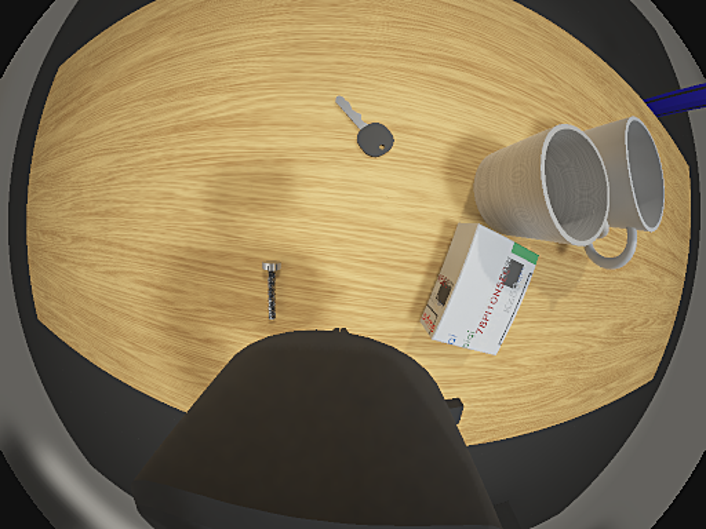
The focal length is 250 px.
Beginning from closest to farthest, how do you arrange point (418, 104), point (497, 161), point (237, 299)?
1. point (497, 161)
2. point (418, 104)
3. point (237, 299)

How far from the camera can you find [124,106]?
0.498 feet

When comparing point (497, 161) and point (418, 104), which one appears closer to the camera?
point (497, 161)

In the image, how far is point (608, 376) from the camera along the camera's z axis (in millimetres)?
216

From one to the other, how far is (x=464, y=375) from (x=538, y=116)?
25.9 cm

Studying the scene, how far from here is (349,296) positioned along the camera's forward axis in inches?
7.38

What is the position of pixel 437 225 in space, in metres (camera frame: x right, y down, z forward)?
(0.064, -0.030, 0.178)

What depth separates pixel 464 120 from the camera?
0.535ft

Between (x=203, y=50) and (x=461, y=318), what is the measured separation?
1.091 feet

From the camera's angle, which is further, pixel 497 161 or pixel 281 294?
pixel 281 294

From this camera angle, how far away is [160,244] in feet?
0.59

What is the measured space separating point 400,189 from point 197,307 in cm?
19.8

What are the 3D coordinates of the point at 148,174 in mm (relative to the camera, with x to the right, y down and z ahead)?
(-195, -86, 168)

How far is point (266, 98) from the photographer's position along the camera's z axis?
16.0 centimetres

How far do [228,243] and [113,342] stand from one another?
0.24 metres

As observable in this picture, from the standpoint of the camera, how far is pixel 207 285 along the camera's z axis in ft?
0.61

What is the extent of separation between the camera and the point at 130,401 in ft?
3.33
